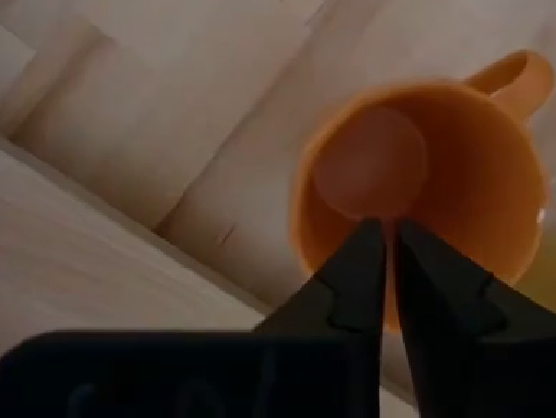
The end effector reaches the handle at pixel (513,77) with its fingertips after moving 5.3 centimeters right, 2.6 centimeters up and 8.1 centimeters forward.
